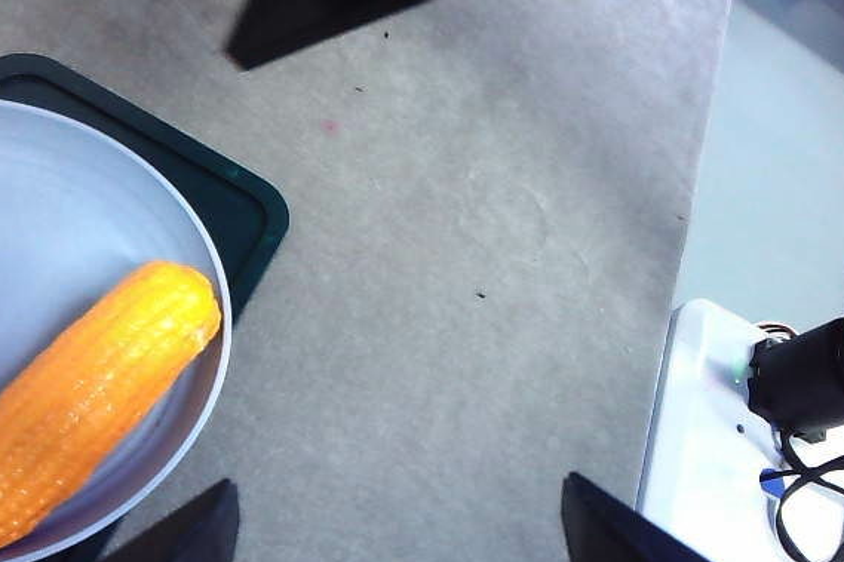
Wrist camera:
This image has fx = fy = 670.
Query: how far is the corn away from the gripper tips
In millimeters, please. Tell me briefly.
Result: The separation between the fingertips and the corn measures 183 millimetres.
